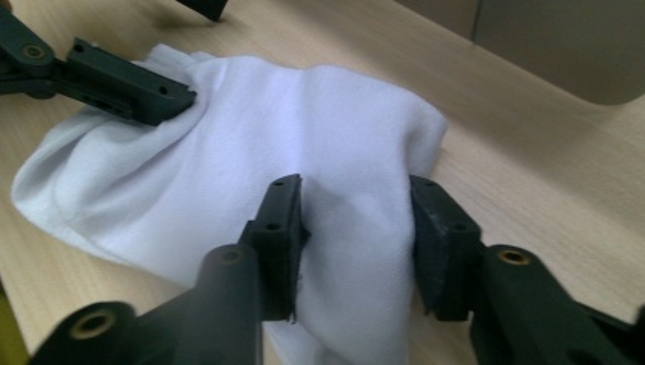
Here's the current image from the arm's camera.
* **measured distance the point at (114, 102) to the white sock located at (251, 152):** 52 mm
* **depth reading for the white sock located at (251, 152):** 103 mm
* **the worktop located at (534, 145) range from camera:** 112 mm
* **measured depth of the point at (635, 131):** 106 mm
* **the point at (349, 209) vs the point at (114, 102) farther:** the point at (114, 102)
